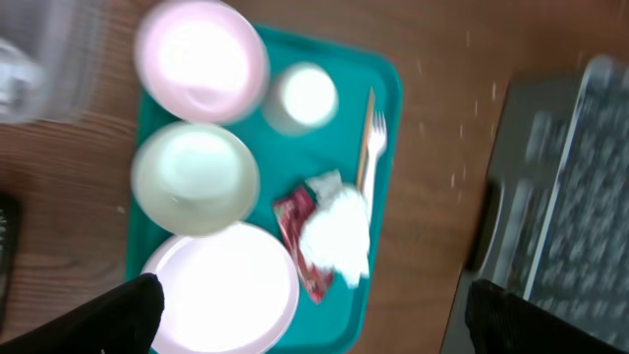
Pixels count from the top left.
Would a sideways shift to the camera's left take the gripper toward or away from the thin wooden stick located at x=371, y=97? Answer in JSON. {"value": "away from"}
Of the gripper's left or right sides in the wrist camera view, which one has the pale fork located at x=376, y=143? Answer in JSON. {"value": "right"}
